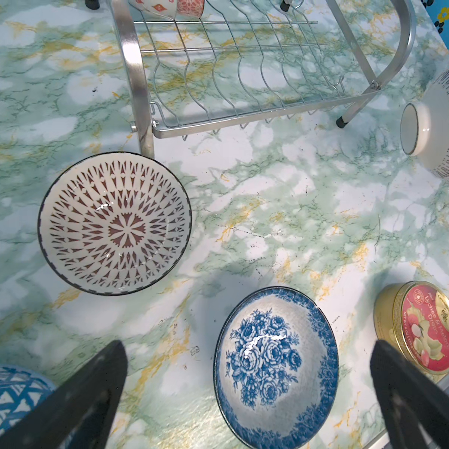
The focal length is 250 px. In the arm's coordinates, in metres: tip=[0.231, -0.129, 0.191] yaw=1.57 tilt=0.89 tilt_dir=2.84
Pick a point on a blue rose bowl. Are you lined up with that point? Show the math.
Blue rose bowl: pixel (275, 371)
Going straight down, the gripper lands at: (183, 329)
Gap right in the picture ≈ 0.096 m
Gap up in the picture ≈ -0.040 m
Picture right, in the arm's axes = (cos(yaw), sin(yaw)) = (cos(1.57), sin(1.57)) = (0.001, 1.000)
Picture up, in the arm's axes = (-sin(yaw), cos(yaw)) = (-1.000, 0.001)
Move = gap right · picture right + gap up · picture up = 0.096 · (0.001, 1.000) + (-0.040) · (-1.000, 0.001) = (0.040, 0.096) m
Target = tip + move = (0.231, -0.129) + (0.040, 0.096) = (0.271, -0.033) m
Distance to move = √(0.040² + 0.096²) = 0.104 m
Lined up (within 0.02 m)? 0.104 ≥ 0.02, so no
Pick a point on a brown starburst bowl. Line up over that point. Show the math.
Brown starburst bowl: pixel (116, 212)
Going straight down, the gripper lands at: (183, 329)
Gap right in the picture ≈ -0.076 m
Gap up in the picture ≈ 0.102 m
Picture right, in the arm's axes = (cos(yaw), sin(yaw)) = (cos(1.57), sin(1.57)) = (0.001, 1.000)
Picture up, in the arm's axes = (-sin(yaw), cos(yaw)) = (-1.000, 0.001)
Move = gap right · picture right + gap up · picture up = -0.076 · (0.001, 1.000) + 0.102 · (-1.000, 0.001) = (-0.102, -0.076) m
Target = tip + move = (0.231, -0.129) + (-0.102, -0.076) = (0.129, -0.205) m
Distance to move = √((-0.102)² + (-0.076)²) = 0.127 m
Lined up before the move (within 0.02 m)? 0.127 ≥ 0.02, so no
